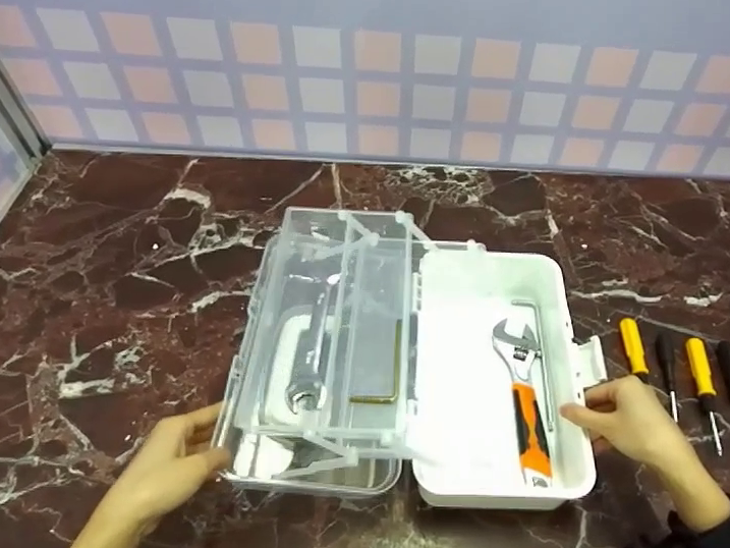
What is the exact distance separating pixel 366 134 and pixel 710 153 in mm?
529

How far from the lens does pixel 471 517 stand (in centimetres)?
48.3

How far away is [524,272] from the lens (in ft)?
1.97

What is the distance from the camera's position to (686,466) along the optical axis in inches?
15.10

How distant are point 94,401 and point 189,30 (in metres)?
0.46

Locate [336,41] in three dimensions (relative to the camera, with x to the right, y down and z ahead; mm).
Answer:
(-35, -299, 710)

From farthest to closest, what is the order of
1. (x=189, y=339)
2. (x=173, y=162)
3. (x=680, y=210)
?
(x=173, y=162) → (x=680, y=210) → (x=189, y=339)

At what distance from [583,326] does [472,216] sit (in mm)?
218

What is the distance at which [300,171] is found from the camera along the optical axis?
79.0 centimetres

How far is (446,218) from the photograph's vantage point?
2.391ft

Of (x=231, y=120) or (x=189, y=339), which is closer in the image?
(x=189, y=339)

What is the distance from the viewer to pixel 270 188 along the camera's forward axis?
30.31 inches

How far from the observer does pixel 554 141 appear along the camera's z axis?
2.571 feet

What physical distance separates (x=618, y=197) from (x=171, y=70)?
2.120 feet

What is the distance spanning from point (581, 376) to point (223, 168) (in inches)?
22.20

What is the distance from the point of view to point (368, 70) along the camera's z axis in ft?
2.41

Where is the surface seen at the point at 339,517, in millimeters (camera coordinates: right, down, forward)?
(-23, 223, 489)

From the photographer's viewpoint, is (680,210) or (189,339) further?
(680,210)

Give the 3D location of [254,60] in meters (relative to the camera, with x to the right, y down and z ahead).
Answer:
(-0.143, -0.281, 0.741)

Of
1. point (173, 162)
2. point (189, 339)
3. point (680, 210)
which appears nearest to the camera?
point (189, 339)

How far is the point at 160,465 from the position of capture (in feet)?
1.28

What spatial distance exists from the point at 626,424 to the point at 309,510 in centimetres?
29.3
